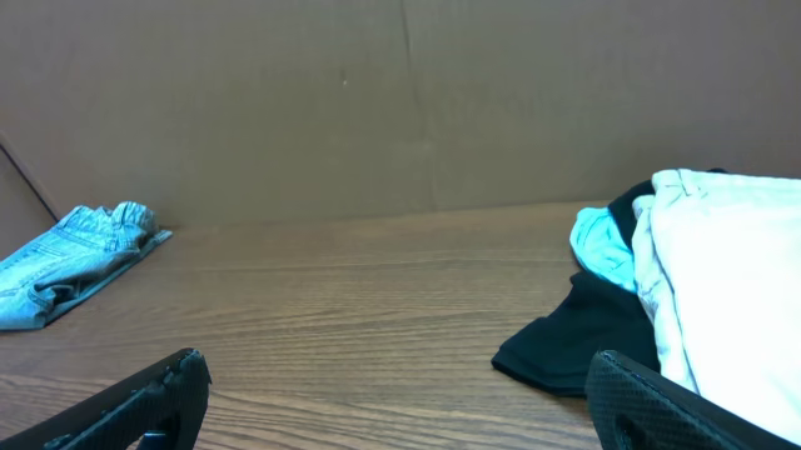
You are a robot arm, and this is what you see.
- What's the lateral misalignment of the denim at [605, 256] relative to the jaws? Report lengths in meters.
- Right by 0.212m.
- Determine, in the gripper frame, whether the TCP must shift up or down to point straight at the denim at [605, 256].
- Down.
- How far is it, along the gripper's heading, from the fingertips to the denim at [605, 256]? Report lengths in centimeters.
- 29.4cm.
